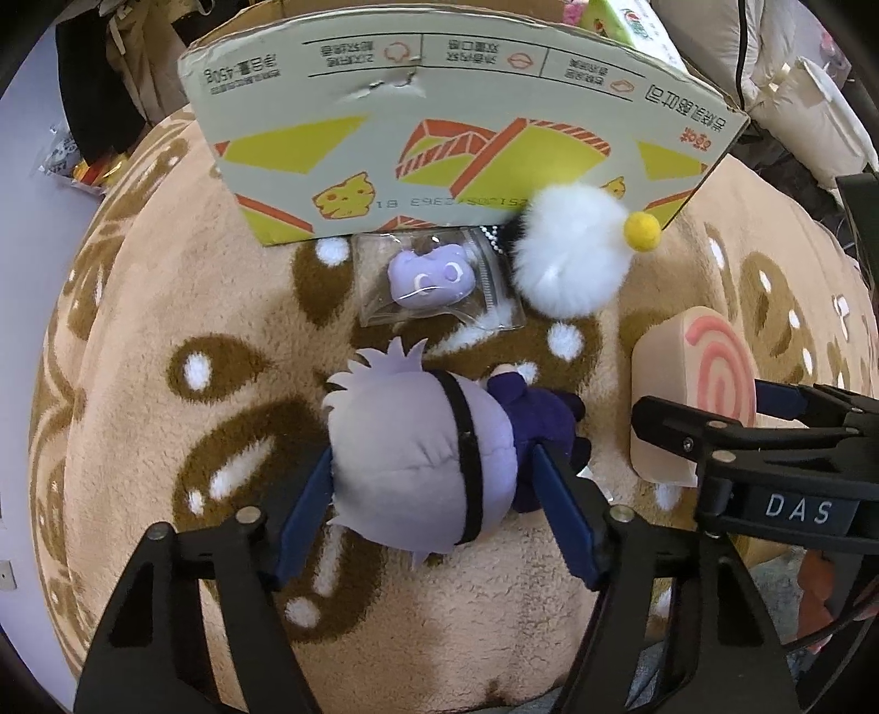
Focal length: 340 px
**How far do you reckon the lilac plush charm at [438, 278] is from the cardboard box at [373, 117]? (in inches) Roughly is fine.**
3in

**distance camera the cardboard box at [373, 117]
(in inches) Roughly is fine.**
4in

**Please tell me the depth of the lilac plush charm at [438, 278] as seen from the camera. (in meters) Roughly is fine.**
0.15m

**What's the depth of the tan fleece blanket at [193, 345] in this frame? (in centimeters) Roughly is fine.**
14cm

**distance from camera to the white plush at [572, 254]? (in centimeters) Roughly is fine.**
12cm

